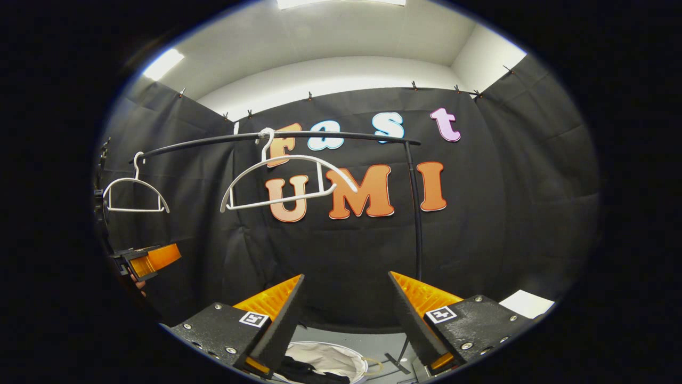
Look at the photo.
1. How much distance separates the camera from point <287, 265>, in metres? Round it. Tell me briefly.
In this image, the depth of point <287, 265> is roughly 0.99 m.
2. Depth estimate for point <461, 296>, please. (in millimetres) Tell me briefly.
Point <461, 296> has a depth from the camera of 725 mm.
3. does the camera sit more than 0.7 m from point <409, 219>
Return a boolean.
true
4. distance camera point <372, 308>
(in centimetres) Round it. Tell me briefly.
Point <372, 308> has a depth from the camera of 83 cm.
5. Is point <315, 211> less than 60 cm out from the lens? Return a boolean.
false
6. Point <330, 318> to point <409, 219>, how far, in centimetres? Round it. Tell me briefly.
The vector from point <330, 318> to point <409, 219> has a length of 91 cm.
